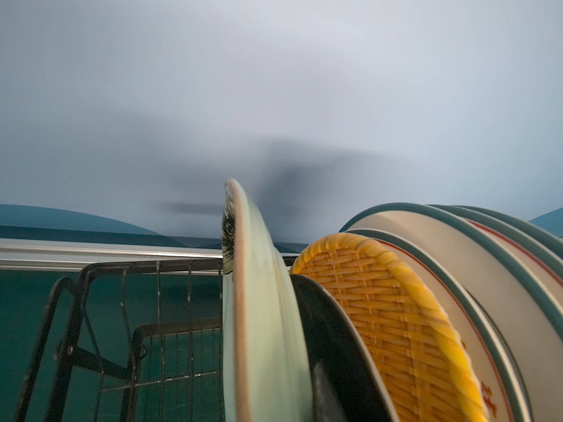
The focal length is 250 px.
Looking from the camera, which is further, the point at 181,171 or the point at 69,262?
the point at 69,262

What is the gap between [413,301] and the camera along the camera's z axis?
11.1 centimetres

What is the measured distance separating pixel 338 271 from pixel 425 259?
52mm

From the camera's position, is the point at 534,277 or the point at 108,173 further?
the point at 108,173

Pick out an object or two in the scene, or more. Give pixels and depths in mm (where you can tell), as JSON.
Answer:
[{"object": "pale green round plate", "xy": [265, 317]}, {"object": "dark navy plate", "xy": [339, 356]}, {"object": "orange woven-pattern plate", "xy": [393, 317], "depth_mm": 120}]

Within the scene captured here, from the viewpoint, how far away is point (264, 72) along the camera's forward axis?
0.228m

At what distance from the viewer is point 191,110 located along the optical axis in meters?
0.251

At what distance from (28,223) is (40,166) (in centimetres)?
13.4

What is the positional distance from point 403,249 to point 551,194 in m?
0.460

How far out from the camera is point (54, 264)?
34.6 centimetres

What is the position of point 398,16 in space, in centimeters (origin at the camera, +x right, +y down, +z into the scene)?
(9.0, -13.8, 20.4)

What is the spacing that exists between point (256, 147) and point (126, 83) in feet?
0.413

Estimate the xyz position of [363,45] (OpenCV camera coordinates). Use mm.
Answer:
(69, -126, 218)

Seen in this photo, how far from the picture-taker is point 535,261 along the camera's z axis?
0.352 ft

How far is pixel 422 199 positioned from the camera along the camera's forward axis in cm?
38.5

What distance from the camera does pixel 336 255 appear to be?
165 mm

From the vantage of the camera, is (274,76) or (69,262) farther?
(69,262)

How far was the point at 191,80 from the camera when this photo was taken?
23.0 centimetres
